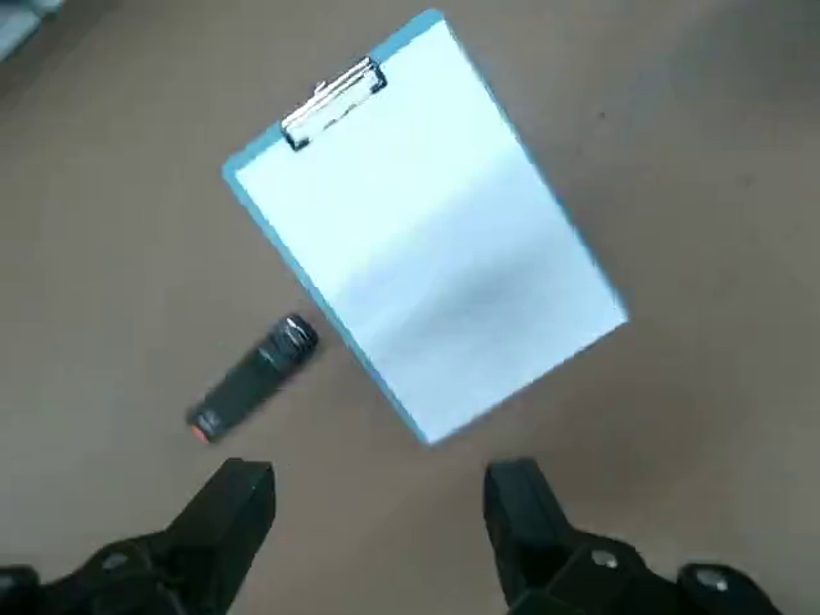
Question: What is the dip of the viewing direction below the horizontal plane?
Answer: about 79°

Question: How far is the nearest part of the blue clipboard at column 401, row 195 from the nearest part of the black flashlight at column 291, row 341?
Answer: about 1.6 centimeters

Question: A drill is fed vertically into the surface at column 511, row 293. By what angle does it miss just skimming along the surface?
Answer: about 90°

